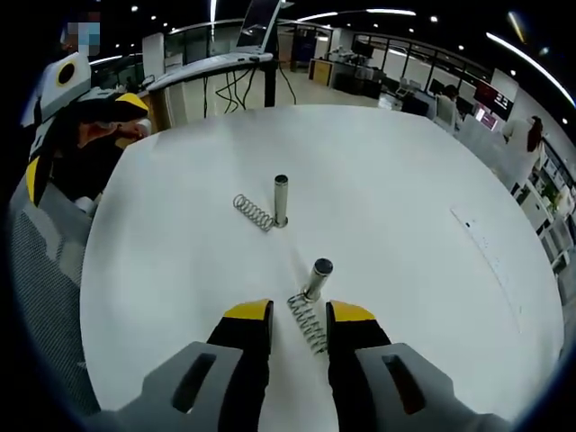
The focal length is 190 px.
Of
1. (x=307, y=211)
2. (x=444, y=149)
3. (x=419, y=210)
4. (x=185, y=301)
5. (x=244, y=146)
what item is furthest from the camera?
(x=444, y=149)

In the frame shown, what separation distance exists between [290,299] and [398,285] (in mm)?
108

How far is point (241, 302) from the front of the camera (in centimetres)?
14.4

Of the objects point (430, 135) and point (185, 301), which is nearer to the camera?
point (185, 301)

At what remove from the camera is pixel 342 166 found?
0.279 m

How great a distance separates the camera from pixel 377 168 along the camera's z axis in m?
0.289

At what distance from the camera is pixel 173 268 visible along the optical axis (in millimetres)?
154

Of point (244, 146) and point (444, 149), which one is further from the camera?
point (444, 149)

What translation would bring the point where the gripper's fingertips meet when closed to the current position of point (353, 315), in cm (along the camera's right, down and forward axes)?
(2.5, -1.3, -4.0)

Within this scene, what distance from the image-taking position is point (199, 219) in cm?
19.4

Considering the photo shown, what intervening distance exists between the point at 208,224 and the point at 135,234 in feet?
0.336

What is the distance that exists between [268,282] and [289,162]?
7.11 inches

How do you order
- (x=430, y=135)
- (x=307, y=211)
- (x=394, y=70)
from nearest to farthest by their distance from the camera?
(x=307, y=211) < (x=430, y=135) < (x=394, y=70)

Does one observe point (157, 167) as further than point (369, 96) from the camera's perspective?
No

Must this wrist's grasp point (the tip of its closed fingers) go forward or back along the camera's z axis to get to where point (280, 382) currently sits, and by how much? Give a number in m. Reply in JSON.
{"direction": "back", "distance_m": 0.021}

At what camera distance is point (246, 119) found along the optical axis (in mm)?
376

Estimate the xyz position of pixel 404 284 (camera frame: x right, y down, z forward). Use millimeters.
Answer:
(111, 66, 164)

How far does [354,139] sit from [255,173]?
22.6cm

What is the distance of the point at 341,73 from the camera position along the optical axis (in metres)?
3.621

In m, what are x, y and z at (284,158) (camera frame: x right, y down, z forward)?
(-0.016, -0.093, 0.279)

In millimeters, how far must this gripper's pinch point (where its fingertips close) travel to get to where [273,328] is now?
34

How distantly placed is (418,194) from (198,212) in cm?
31.5

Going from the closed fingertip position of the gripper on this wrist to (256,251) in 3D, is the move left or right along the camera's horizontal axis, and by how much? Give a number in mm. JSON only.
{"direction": "left", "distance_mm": 41}

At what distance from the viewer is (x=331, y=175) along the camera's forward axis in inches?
10.25

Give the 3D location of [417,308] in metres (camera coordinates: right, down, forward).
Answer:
(0.121, 0.088, 0.147)

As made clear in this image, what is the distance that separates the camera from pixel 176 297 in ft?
0.449

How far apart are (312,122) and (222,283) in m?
0.371
